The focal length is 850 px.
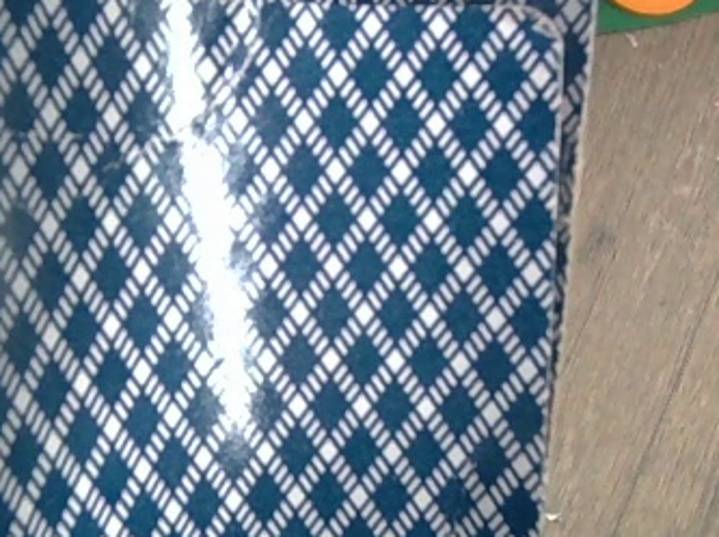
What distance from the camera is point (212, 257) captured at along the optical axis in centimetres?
5.1

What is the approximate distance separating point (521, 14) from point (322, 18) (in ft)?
0.039

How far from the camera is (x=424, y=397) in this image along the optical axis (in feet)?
0.179

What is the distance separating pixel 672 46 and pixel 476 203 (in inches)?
12.44

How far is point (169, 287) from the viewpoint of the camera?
51 millimetres

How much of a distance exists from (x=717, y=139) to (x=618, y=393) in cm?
10.5

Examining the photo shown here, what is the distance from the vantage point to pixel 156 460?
0.173ft

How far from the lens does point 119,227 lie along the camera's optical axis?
50 millimetres

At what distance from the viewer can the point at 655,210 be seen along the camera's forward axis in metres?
0.332

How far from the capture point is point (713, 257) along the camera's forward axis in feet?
1.094

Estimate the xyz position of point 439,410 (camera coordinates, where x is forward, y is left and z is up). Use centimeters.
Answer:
(5.5, -0.5, -0.9)

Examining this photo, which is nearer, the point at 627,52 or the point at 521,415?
the point at 521,415

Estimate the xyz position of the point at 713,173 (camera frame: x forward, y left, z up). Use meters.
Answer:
(0.335, -0.134, 0.037)

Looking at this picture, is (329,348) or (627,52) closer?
(329,348)

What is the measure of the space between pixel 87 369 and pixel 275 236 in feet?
0.046

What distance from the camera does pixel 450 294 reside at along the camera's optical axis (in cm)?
5.3

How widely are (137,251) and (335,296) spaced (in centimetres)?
1.2

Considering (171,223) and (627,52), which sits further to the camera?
(627,52)

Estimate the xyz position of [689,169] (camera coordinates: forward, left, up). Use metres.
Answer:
(0.334, -0.125, 0.038)

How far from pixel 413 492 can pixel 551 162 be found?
0.022m

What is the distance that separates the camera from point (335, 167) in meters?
0.052
